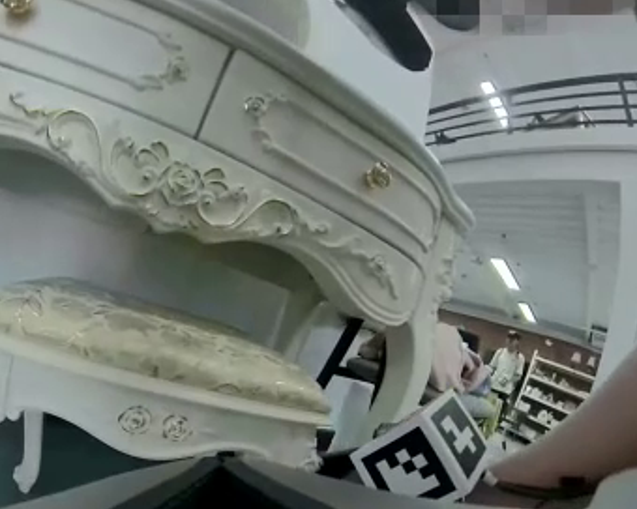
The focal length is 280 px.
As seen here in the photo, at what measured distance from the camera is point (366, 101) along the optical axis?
35.8cm

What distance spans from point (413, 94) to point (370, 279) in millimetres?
1202

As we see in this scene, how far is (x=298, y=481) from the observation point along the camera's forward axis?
0.077m

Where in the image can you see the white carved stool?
(147, 347)

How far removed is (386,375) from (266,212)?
0.375 m

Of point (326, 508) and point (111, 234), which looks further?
point (111, 234)

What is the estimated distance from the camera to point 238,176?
0.907ft

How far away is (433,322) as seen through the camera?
0.509 metres

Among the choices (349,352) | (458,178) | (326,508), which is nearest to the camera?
(326,508)

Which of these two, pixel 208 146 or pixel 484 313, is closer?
pixel 208 146

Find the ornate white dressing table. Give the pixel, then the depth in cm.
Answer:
(109, 122), 19.8 cm

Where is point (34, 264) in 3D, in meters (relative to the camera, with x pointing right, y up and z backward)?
(-0.576, 0.014, -0.404)

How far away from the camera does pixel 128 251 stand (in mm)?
533

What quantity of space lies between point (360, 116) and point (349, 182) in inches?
3.42

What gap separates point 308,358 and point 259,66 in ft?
2.333

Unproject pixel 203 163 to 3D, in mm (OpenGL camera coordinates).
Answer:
(-102, 89, -254)

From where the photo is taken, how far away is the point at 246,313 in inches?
28.63

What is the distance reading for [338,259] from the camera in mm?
348

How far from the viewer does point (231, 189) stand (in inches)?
10.62
